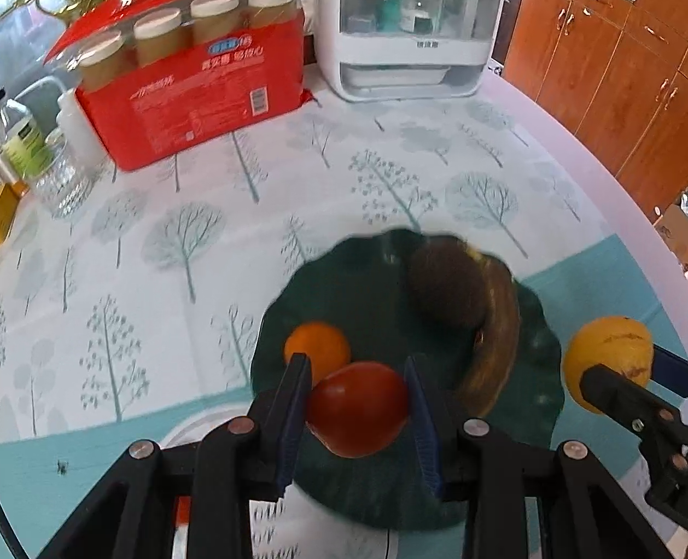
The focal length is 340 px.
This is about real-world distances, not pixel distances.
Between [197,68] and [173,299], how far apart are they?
0.257m

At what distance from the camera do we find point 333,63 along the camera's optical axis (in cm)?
38.0

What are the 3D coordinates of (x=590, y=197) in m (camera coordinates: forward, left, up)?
(0.363, -0.339, 0.114)

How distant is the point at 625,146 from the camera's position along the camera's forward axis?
115.8cm

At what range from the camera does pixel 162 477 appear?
0.063 meters

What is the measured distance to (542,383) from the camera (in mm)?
222

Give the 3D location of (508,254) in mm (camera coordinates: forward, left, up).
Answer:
(312, -167, 26)

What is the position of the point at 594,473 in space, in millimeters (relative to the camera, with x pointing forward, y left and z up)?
(51, -57, -45)

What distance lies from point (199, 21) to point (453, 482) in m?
0.423

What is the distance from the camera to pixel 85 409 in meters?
0.225

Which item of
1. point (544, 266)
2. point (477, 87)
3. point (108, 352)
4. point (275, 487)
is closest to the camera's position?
point (275, 487)

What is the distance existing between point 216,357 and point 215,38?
1.093 feet

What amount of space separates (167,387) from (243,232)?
165 mm

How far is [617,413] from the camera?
97 millimetres

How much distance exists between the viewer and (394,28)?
34.6 centimetres

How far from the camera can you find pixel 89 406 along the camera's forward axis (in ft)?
0.745

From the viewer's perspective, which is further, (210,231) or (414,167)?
(414,167)

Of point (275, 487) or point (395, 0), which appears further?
point (395, 0)

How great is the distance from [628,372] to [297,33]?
1.479ft

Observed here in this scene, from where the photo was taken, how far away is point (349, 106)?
436 millimetres

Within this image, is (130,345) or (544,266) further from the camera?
(544,266)

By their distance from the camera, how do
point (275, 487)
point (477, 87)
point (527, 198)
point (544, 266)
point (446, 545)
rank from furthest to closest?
point (477, 87), point (527, 198), point (544, 266), point (446, 545), point (275, 487)

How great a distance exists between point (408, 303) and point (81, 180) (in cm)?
45.6
